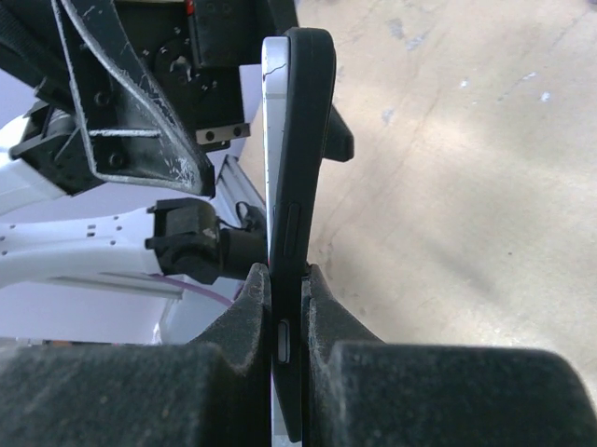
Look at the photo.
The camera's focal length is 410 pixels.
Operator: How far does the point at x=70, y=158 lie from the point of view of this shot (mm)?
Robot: I'd say 306 millimetres.
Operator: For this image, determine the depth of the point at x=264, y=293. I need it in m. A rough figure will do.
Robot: Close to 0.11 metres.
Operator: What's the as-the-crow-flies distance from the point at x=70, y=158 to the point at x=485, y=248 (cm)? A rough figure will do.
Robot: 31 centimetres or so.
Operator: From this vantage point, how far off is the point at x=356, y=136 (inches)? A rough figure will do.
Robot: About 17 inches from the camera.
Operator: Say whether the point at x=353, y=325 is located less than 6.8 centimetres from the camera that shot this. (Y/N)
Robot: N.
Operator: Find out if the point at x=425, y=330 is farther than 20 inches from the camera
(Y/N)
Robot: N.
